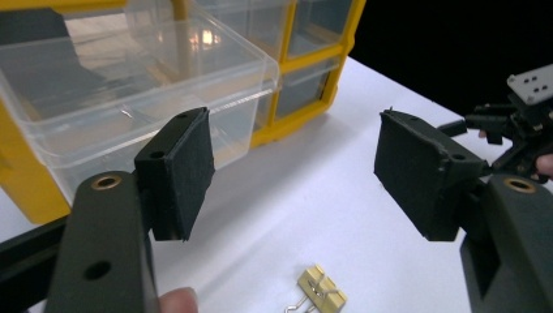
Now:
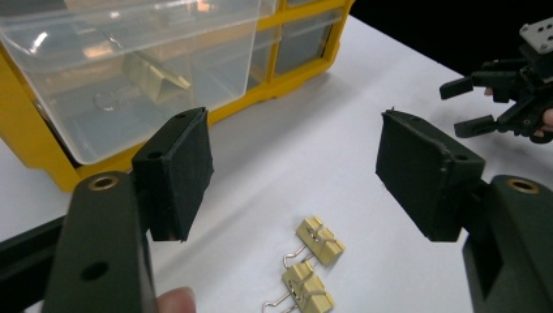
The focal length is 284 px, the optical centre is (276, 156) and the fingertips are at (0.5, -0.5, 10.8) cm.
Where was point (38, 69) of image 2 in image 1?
[63, 165]
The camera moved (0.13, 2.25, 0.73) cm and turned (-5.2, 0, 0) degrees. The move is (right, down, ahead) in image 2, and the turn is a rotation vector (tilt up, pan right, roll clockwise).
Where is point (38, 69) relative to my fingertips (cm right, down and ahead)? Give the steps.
Same point in image 1: (63, 165)
Lens distortion: small
Corrected for the turn = (63, 165) rotated by (5.2, 0, 0) degrees = (63, 139)
Disparity in y = 139 - 69 = 70 px
Pixels from centre = 139 - 156 = -17 px
Depth = (focal length * move down - pixels from centre * move ahead) / disparity = (284 * 2.25 - (-17) * 0.73) / 70 = (639 - (-12.41)) / 70 = 651.41 / 70 = 9.3 cm
Right of the camera = (x - centre x) * depth / focal length = (38 - 276) * 9.3 / 284 = -7.8 cm
Down from the camera = (y - centre y) * depth / focal length = (69 - 156) * 9.3 / 284 = -2.8 cm
Offset = (right, down, depth) - fingertips = (-7.8, -2.8, 9.3) - (0.5, -0.5, 10.8) = (-8.3, -2.3, -1.5) cm
If I closed now, would that point be between the fingertips? no
